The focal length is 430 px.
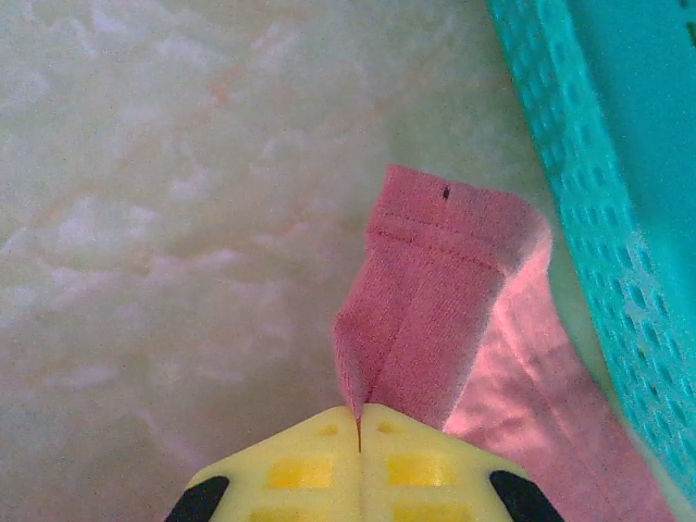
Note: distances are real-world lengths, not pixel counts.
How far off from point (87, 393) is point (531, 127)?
0.659 feet

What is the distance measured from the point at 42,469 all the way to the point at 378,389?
147 mm

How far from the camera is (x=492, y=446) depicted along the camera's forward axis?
0.165 m

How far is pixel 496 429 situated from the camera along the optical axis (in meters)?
0.165

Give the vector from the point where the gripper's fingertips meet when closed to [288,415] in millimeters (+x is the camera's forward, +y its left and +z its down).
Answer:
(76, 27, 25)

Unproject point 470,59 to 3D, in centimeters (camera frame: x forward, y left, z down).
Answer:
(16.3, -4.6, -7.8)

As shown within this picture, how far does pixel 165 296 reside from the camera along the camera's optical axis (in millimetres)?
168

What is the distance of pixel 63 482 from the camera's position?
0.560 ft

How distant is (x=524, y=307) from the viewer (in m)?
0.162

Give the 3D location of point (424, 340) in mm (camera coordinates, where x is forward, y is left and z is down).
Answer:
(134, -23, 25)

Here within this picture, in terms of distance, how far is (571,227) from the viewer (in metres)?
0.147

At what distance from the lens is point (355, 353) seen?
13.7 cm

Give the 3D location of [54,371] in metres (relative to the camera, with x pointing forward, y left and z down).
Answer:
(0.169, 0.120, 0.044)

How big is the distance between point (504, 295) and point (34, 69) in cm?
20.2

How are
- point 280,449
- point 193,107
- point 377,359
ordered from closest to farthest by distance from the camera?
point 280,449 < point 377,359 < point 193,107

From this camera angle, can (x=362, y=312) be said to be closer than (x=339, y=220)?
Yes

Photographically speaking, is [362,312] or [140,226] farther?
[140,226]

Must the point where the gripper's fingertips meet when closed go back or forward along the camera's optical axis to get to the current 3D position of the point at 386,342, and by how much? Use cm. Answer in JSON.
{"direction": "forward", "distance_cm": 4.3}

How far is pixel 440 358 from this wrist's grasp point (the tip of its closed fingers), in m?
0.047

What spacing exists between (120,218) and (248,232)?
0.169ft

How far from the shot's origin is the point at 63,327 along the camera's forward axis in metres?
0.168

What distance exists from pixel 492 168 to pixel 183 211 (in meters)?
0.122

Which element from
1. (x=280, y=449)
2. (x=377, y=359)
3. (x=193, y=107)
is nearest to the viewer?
(x=280, y=449)

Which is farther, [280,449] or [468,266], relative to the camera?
[468,266]

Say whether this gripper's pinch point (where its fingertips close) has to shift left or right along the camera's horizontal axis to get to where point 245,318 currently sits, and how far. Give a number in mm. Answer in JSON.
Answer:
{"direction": "left", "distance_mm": 44}

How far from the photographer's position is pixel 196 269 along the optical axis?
16.7 centimetres

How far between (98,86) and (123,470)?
0.505ft
